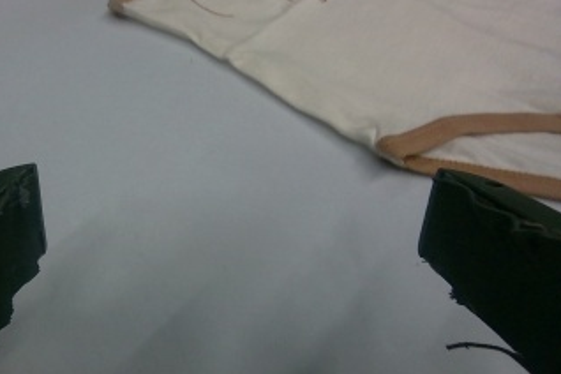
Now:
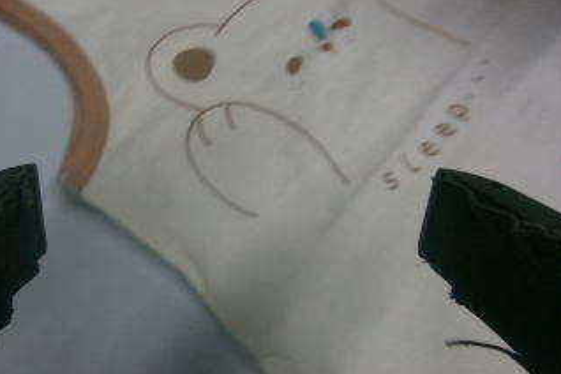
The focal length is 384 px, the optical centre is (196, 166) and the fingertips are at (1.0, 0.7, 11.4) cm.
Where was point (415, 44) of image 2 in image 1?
out of view
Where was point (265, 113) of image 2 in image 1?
out of view
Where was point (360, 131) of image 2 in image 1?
out of view
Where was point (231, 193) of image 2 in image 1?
[216, 9]
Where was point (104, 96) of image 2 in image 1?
out of view
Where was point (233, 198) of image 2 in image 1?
[217, 11]
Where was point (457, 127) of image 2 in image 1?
out of view
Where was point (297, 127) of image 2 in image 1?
out of view
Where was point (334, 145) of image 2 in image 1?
out of view
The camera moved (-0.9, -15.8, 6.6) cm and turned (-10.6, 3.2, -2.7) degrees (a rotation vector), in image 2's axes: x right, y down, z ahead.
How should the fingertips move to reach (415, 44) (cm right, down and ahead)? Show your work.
Same point in image 1: out of view, so can't triangulate
Depth ~ 20.5 cm
Right of the camera = (x - centre x) * depth / focal length = (415 - 196) * 20.5 / 384 = 11.7 cm
Down from the camera = (y - centre y) * depth / focal length = (44 - 166) * 20.5 / 384 = -6.5 cm
Offset = (right, down, depth) - fingertips = (11.7, -6.5, 20.5) - (1.0, 0.7, 11.4) = (10.7, -7.2, 9.1) cm
If I closed now, would that point be between the fingertips? no
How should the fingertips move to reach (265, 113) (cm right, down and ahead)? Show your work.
Same point in image 1: out of view, so can't triangulate
Depth ~ 18.1 cm
Right of the camera = (x - centre x) * depth / focal length = (265 - 196) * 18.1 / 384 = 3.3 cm
Down from the camera = (y - centre y) * depth / focal length = (113 - 166) * 18.1 / 384 = -2.5 cm
Offset = (right, down, depth) - fingertips = (3.3, -2.5, 18.1) - (1.0, 0.7, 11.4) = (2.3, -3.2, 6.7) cm
If I closed now, would that point be between the fingertips? no
